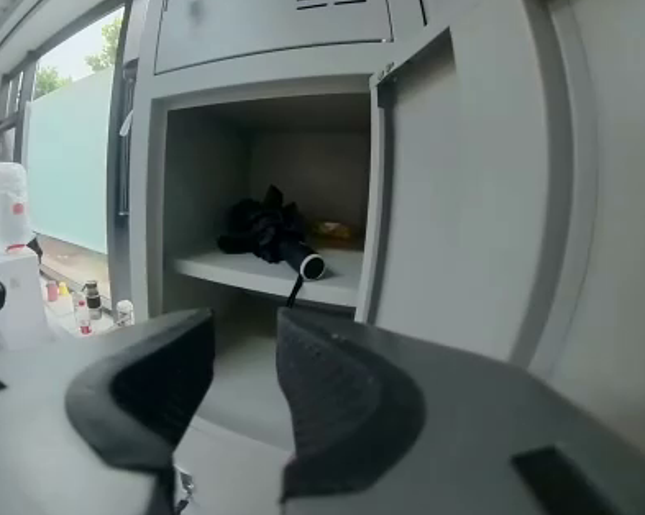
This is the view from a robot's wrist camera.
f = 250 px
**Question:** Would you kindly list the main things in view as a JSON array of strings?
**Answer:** ["gripper jaws", "locker", "locker door", "black umbrella", "amber-coloured item", "window", "bottles"]

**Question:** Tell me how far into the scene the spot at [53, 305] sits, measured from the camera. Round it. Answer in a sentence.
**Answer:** It's roughly 107 cm from the lens.

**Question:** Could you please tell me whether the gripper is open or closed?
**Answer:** The gripper is open, with a gap between its two jaws.

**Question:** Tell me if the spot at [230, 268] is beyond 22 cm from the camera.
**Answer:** Yes

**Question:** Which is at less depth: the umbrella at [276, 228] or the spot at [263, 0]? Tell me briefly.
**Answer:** The spot at [263, 0], by the look of it.

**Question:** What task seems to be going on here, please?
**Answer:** The gripper seems to be either picking up an item from a locker compartment or putting one into it.

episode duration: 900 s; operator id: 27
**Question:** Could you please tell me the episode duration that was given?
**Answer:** 900 s

